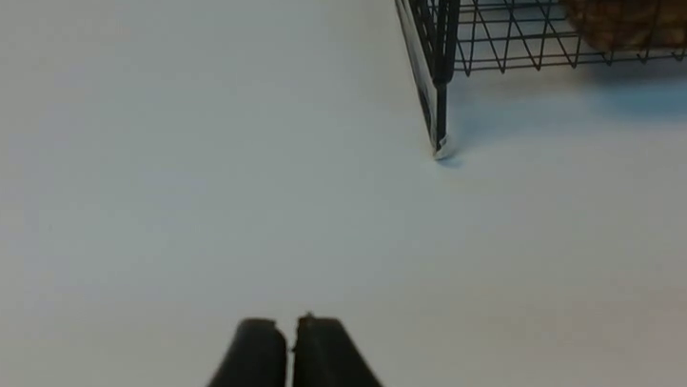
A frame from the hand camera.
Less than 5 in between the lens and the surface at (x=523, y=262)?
No.
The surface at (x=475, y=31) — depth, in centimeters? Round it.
Approximately 43 cm.
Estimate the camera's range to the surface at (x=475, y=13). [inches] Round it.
Approximately 17 in.
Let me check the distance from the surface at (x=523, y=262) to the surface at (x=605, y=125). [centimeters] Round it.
Approximately 9 cm.
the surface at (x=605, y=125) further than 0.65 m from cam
No.
